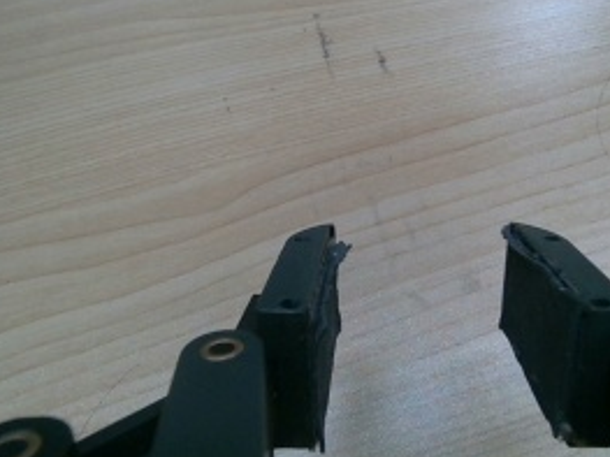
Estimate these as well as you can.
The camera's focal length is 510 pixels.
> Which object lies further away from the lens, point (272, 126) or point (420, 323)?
point (272, 126)
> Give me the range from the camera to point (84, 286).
17.1 cm
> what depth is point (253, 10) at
23.0 cm
